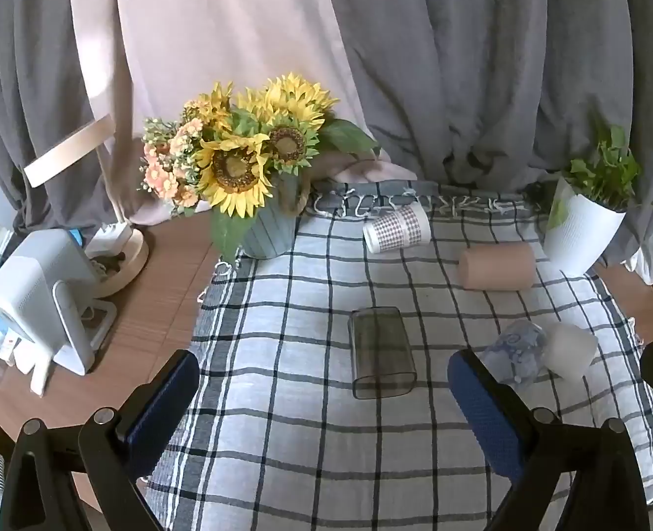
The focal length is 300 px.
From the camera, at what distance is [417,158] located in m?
0.544

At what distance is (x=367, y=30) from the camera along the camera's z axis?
36.7 centimetres

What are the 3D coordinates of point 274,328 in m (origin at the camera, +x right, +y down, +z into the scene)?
(-0.068, 0.083, 0.390)

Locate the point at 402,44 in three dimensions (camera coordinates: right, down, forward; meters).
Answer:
(0.114, -0.326, 0.352)

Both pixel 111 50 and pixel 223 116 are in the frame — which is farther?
pixel 111 50

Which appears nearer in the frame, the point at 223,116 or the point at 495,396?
the point at 495,396

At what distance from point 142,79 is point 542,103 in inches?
29.11

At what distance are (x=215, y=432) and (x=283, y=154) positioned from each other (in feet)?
1.049

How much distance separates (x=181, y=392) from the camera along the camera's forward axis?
8.7 cm

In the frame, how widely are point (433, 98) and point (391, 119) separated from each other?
0.117 m

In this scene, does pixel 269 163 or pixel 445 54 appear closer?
pixel 269 163

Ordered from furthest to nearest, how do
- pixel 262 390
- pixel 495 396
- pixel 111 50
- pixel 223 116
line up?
pixel 111 50
pixel 262 390
pixel 223 116
pixel 495 396

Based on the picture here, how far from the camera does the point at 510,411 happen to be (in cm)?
6.5

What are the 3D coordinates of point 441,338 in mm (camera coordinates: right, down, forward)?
(147, 93, 361)

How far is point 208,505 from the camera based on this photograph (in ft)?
0.735

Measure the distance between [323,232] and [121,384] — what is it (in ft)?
1.355

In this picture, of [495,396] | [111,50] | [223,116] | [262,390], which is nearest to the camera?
[495,396]

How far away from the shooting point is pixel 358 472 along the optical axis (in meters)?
0.254

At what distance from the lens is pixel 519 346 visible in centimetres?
26.7

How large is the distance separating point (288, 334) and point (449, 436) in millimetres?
233

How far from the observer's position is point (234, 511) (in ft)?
0.726

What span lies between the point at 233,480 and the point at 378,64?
23.80 inches

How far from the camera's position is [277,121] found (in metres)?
0.312
